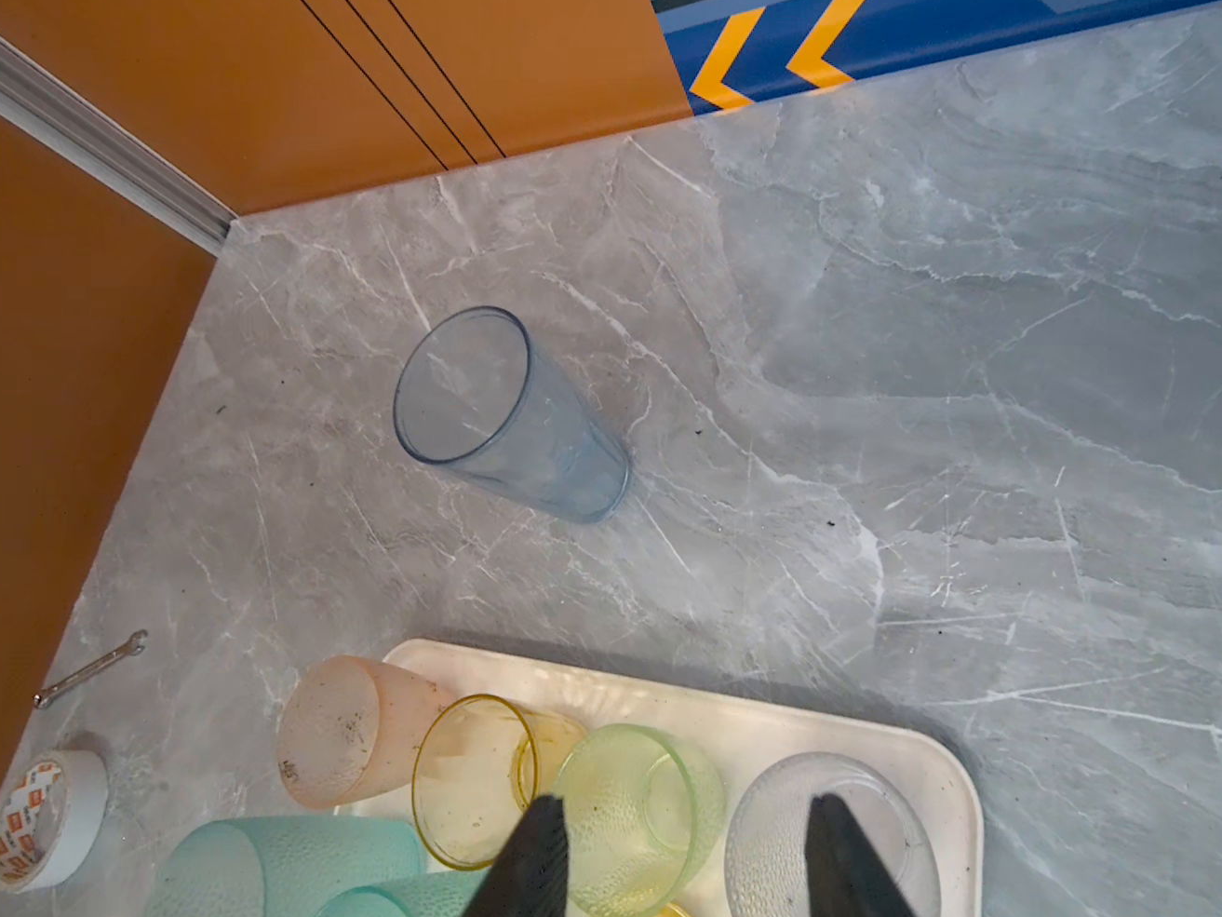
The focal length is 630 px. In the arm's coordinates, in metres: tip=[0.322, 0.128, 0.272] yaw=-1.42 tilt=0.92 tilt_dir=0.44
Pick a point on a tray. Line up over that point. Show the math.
Tray: pixel (745, 733)
Spot straight below the gripper: (867, 771)
Error right in the image ~ -0.063 m
Error up in the image ~ 0.018 m
Image right, in the arm's axes = (cos(yaw), sin(yaw)) = (cos(-1.42), sin(-1.42)) = (0.150, -0.989)
Image up, in the arm's axes = (-sin(yaw), cos(yaw)) = (0.989, 0.150)
Move = error right * image right + error up * image up = -0.063 * (0.150, -0.989) + 0.018 * (0.989, 0.150) = (0.008, 0.065) m
Target = tip + move = (0.322, 0.128) + (0.008, 0.065) = (0.330, 0.193) m
Length of the move = sqrt(0.008**2 + 0.065**2) = 0.065 m
Already lined up (within 0.02 m)? 0.065 >= 0.02, so no
